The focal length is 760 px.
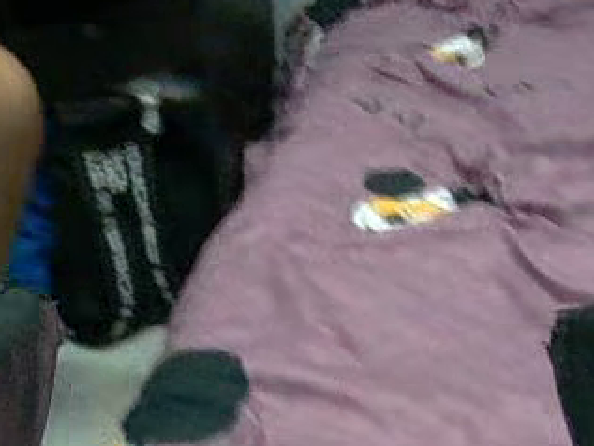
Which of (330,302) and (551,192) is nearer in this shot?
(330,302)

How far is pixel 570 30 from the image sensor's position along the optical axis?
1110 mm

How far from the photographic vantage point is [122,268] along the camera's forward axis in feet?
3.981

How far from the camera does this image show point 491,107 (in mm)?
866

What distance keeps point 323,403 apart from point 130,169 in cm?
82.6

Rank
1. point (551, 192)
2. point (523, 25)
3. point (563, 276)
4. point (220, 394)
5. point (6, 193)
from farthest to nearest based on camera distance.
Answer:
point (523, 25) → point (6, 193) → point (551, 192) → point (563, 276) → point (220, 394)

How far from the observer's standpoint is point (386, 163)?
2.535 feet

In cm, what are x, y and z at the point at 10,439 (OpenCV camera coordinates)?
(-3.1, 2.3, 7.9)

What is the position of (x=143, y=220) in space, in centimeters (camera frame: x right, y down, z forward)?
(-24.5, -0.3, 120.7)

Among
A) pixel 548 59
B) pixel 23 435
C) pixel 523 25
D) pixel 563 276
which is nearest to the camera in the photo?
pixel 23 435

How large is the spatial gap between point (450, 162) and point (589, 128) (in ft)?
0.455

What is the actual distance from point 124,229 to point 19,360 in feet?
3.771

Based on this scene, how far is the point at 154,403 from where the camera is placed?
0.469 metres

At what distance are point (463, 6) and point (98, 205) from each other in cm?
64.8

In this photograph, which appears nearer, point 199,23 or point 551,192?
point 551,192

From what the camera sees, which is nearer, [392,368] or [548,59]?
[392,368]

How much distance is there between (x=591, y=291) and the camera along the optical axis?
50.9 cm

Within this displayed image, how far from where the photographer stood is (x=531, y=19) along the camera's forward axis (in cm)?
118.3

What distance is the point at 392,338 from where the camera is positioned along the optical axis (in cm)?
49.1

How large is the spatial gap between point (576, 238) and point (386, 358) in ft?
0.644

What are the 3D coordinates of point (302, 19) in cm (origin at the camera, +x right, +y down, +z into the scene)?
(0.8, -34.4, 134.1)

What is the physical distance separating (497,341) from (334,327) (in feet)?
0.340

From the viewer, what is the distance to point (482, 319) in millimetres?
502
